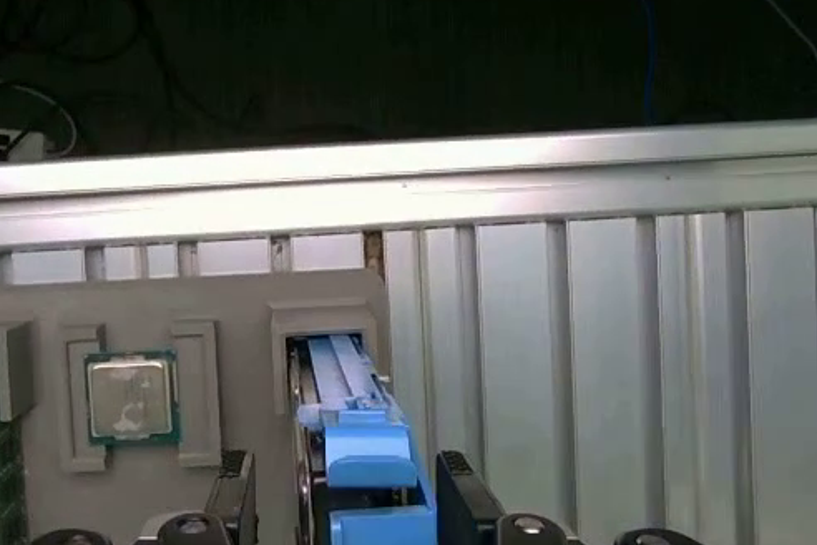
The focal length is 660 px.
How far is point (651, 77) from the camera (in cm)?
113.2
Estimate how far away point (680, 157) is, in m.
0.284
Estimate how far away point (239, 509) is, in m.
0.119
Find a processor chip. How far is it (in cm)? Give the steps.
Location: (130, 384)
Opposite edges: (129, 354), (134, 440)
Span in pixels = sqrt((134 - 129)**2 + (440 - 354)**2) = 86 px
Actual span ~ 3.5 cm
Depth = focal length * actual span / span in pixels = 660 * 3.5 / 86 = 26.9 cm
